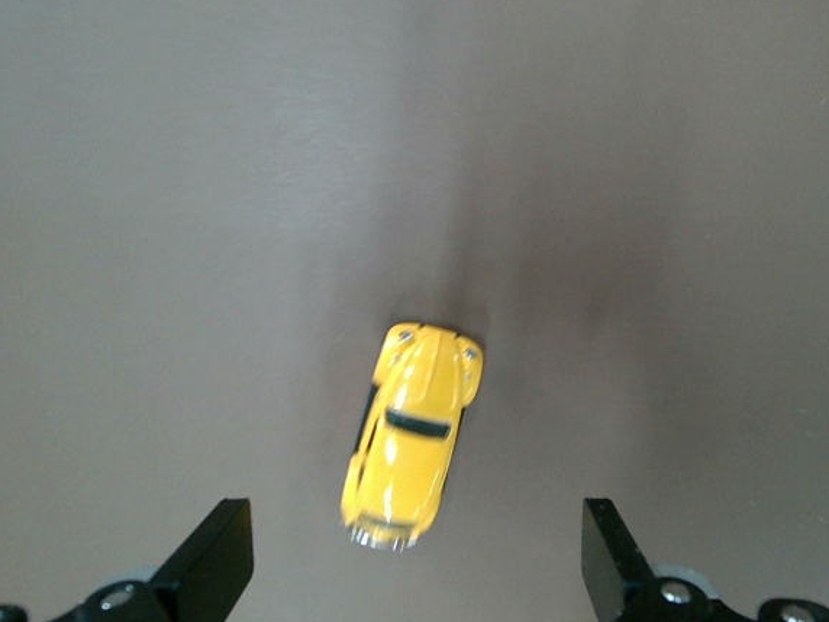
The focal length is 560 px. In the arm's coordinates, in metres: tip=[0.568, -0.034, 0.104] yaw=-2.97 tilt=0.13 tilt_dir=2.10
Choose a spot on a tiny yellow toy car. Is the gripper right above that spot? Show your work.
Tiny yellow toy car: pixel (428, 367)
Where the gripper would land: (420, 401)
Offset right in the picture ~ 0.004 m
Offset up in the picture ~ 0.015 m
Picture right, in the arm's axes = (cos(yaw), sin(yaw)) = (cos(-2.97), sin(-2.97)) = (-0.985, -0.171)
Picture up, in the arm's axes = (-sin(yaw), cos(yaw)) = (0.171, -0.985)
Move = offset right * picture right + offset up * picture up = 0.004 * (-0.985, -0.171) + 0.015 * (0.171, -0.985) = (-0.001, -0.015) m
Target = tip + move = (0.568, -0.034) + (-0.001, -0.015) = (0.567, -0.049) m
Distance to move = sqrt((-0.001)**2 + (-0.015)**2) = 0.015 m
Lined up (within 0.02 m)? 0.015 < 0.02, so yes
